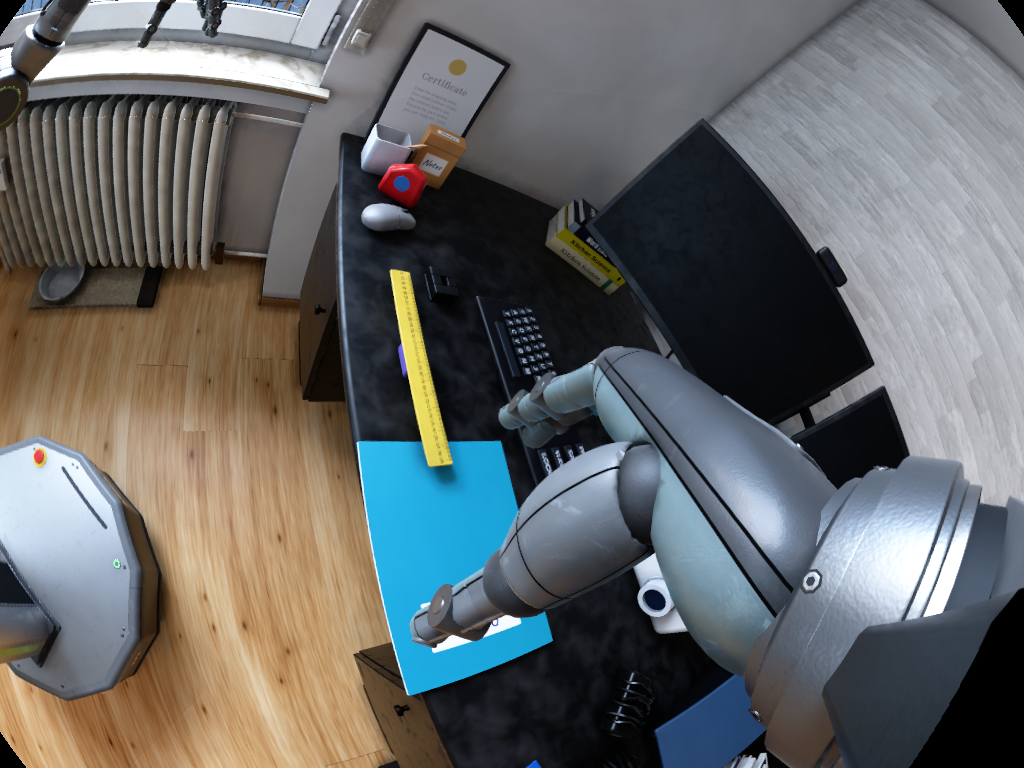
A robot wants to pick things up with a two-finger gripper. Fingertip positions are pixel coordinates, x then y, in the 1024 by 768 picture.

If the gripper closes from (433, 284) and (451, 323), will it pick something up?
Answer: No

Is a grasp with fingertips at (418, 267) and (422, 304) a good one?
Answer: No

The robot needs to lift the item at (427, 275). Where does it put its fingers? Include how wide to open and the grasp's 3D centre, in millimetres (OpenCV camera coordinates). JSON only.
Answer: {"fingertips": [[421, 273], [456, 304]], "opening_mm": 82, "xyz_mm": [-124, -161, 610]}

